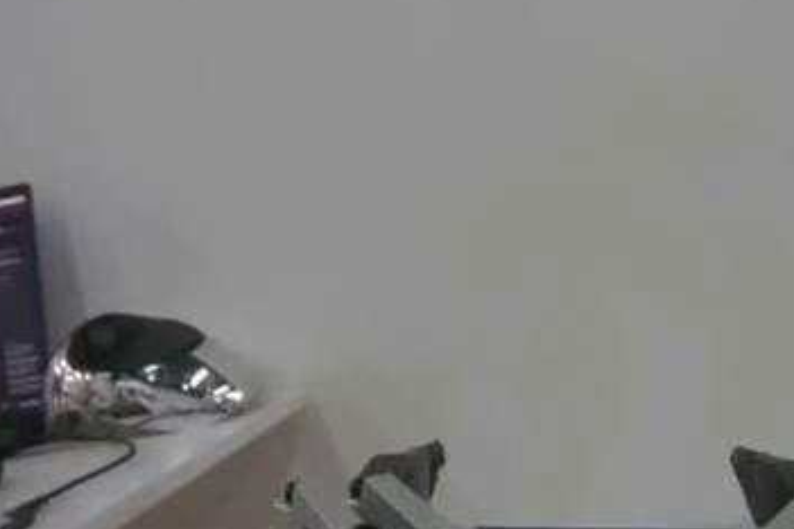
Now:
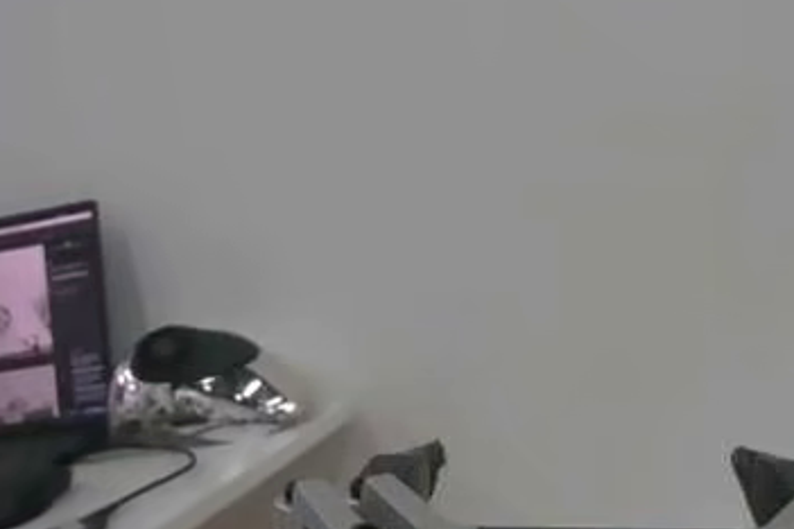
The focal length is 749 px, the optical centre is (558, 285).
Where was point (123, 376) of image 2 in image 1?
[59, 366]
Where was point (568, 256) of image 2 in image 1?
[524, 237]
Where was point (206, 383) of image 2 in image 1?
[150, 372]
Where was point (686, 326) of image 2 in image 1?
[644, 307]
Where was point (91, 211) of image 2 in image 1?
[24, 195]
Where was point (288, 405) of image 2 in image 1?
[236, 394]
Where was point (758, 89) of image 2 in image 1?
[714, 66]
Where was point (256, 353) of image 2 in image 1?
[201, 341]
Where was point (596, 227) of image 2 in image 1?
[551, 207]
